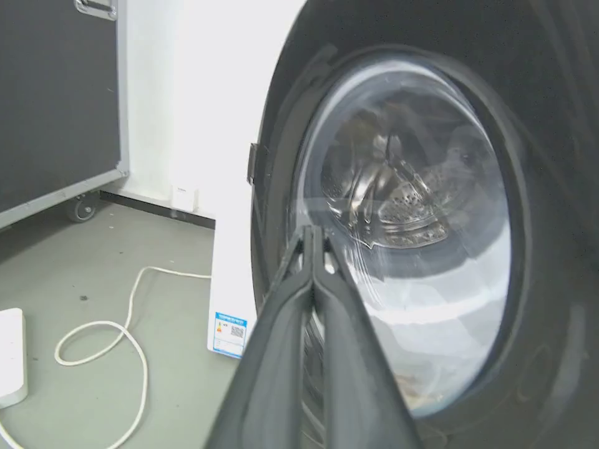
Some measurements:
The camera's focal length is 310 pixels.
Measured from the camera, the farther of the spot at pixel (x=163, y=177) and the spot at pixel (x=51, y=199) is the spot at pixel (x=163, y=177).
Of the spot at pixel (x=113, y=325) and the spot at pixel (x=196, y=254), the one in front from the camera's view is the spot at pixel (x=113, y=325).
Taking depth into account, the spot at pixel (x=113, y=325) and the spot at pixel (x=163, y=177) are 0.612 m apart.
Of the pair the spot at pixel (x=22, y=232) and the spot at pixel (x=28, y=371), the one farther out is the spot at pixel (x=22, y=232).
